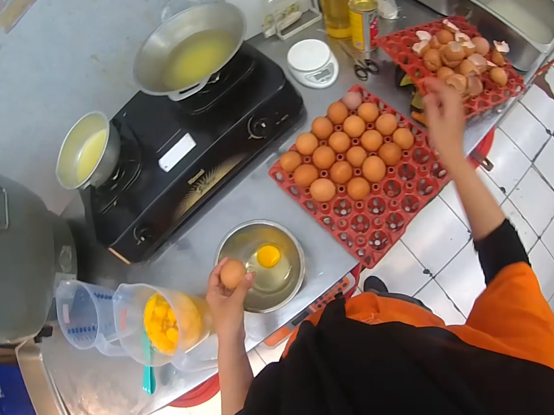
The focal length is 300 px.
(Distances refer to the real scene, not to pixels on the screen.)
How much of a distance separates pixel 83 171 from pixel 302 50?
0.64m

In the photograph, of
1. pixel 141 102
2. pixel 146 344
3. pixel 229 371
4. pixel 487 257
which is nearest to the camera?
pixel 487 257

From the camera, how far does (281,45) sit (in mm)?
770

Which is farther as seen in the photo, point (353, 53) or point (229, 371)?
point (353, 53)

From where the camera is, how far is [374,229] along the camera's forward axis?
54.7cm

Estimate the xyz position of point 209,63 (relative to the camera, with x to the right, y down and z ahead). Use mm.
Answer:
(-167, -350, 658)

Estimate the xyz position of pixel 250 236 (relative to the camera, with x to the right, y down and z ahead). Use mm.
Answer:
(-53, 58, 594)

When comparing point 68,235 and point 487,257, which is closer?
point 487,257

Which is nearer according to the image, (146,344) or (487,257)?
(487,257)

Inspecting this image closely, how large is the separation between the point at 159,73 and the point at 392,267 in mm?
1271

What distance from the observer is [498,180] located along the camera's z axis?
1.25m

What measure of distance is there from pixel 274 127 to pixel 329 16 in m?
0.34

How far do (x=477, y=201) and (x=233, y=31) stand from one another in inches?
22.54

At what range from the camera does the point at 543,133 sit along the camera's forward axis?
1.20 metres

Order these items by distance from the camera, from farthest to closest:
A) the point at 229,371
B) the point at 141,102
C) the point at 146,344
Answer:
the point at 141,102
the point at 146,344
the point at 229,371

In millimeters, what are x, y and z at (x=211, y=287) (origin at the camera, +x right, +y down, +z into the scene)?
(-111, 135, 487)

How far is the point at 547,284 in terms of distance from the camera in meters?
1.03

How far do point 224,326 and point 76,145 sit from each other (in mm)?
565

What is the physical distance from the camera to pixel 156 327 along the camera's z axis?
1.760 feet

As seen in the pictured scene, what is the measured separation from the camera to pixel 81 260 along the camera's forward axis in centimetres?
76.6

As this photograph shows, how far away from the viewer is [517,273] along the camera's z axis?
0.31 metres

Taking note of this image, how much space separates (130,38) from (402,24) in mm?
850

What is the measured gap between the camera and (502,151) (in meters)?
1.26
